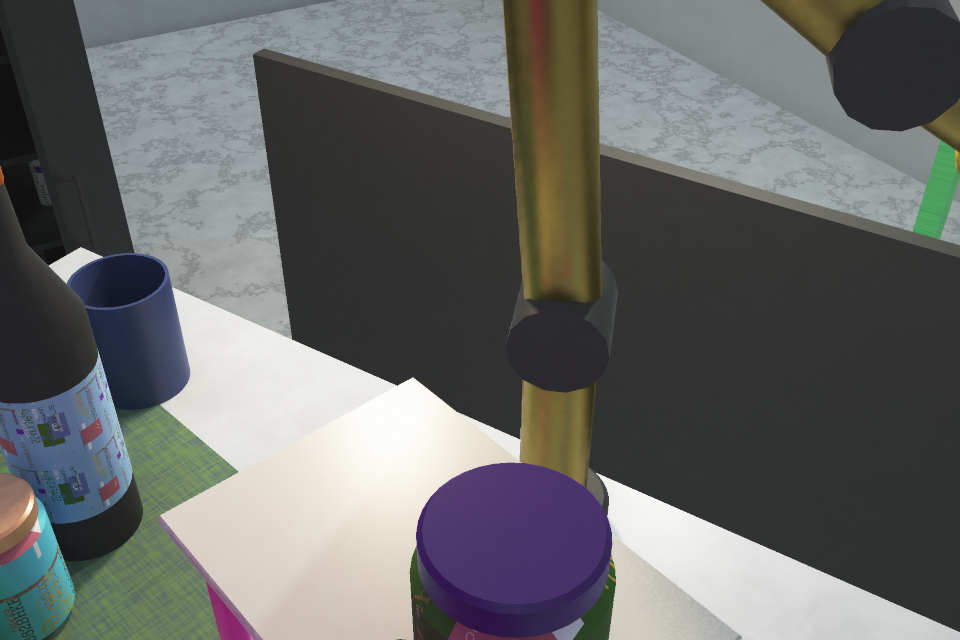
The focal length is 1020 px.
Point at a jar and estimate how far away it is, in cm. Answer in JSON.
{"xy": [512, 558], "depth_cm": 30.5}
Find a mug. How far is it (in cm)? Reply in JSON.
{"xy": [134, 329], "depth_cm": 80.3}
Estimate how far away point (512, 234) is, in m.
1.11
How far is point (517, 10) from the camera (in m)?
0.50
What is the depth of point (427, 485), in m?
0.52
